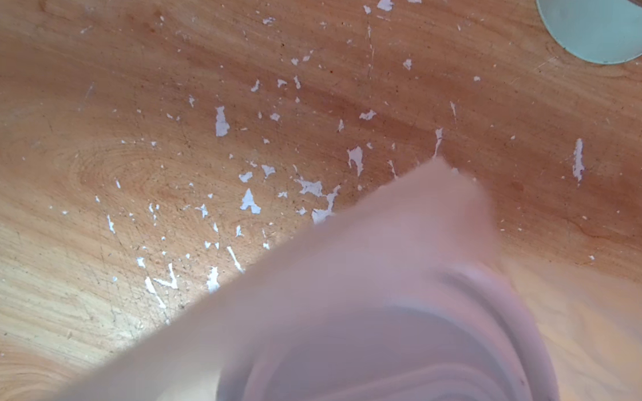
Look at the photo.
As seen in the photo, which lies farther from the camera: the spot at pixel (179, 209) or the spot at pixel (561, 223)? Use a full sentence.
For the spot at pixel (179, 209) versus the spot at pixel (561, 223), the deeper object is the spot at pixel (179, 209).
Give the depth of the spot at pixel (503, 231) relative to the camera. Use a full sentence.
The camera sees the spot at pixel (503, 231) at a depth of 10.0 inches.
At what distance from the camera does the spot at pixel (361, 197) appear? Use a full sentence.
The spot at pixel (361, 197) appears at a camera distance of 10.7 inches.
